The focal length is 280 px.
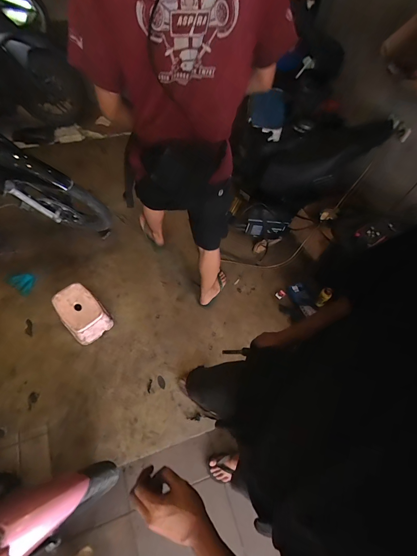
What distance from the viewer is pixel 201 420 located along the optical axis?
1.403 meters

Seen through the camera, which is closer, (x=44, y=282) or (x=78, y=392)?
(x=78, y=392)

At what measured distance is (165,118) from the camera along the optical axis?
2.587 feet

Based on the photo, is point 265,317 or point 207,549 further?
point 265,317

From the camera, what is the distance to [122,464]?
4.276ft

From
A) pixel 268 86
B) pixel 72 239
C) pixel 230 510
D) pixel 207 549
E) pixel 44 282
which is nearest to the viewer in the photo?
pixel 207 549

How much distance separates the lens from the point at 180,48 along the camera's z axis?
665 millimetres

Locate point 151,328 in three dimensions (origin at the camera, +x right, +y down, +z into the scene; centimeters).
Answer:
(-32.4, 28.7, 161.8)

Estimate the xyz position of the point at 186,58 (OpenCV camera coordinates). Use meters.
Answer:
(-0.052, -0.525, 0.677)

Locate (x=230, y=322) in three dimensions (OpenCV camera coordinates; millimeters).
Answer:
(130, 264, 1683)

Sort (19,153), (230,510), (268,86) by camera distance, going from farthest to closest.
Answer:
(19,153), (230,510), (268,86)

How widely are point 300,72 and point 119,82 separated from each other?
5.380ft

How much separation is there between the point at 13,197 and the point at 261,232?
1.506 meters

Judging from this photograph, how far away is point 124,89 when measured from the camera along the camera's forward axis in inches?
29.66

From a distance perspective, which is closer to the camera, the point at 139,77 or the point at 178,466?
the point at 139,77

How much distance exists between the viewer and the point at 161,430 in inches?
54.04

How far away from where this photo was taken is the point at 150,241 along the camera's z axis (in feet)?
6.227

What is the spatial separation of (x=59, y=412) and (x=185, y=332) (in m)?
0.730

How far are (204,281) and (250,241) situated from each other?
1.785ft

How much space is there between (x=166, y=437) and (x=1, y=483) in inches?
28.06

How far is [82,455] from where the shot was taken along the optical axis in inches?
52.17

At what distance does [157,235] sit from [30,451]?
128.6 centimetres

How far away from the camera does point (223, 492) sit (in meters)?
1.265
